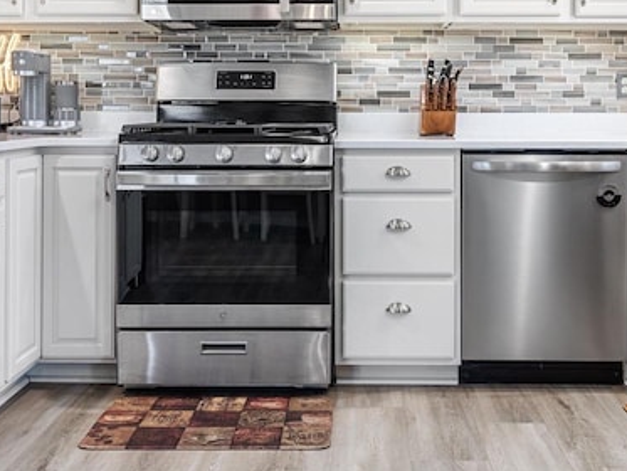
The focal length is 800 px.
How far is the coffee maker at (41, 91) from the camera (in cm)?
330.5
